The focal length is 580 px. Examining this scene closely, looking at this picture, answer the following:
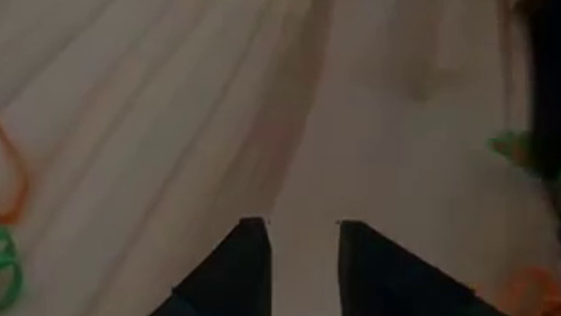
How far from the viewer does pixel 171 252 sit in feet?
0.813

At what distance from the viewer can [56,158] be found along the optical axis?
27.1cm

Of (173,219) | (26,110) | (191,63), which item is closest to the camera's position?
(173,219)

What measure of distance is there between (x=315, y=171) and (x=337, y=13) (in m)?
0.155

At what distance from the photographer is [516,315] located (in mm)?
258

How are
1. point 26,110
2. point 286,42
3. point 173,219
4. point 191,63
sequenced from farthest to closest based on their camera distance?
point 286,42
point 191,63
point 26,110
point 173,219

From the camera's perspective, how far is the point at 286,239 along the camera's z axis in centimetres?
26.4

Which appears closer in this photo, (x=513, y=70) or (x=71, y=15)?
(x=71, y=15)

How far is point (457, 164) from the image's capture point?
0.321 m

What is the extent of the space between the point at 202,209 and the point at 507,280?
144mm

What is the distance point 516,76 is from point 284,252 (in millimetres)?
227

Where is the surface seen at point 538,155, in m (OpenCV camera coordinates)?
(0.109, -0.001, 0.249)

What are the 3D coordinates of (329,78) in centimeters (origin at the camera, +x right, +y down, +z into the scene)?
(2.9, -4.8, 35.3)

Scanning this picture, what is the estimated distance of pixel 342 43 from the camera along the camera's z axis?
1.254 ft

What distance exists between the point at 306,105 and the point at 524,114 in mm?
140

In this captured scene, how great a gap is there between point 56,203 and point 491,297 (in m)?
0.197

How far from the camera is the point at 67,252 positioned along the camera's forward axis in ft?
0.780

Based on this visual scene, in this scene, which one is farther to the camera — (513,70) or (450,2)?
(450,2)

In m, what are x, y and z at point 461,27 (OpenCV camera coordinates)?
(0.130, -0.095, 0.425)

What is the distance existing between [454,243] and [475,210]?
2.8 centimetres

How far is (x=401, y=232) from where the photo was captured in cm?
28.0

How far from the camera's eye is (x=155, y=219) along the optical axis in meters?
0.257
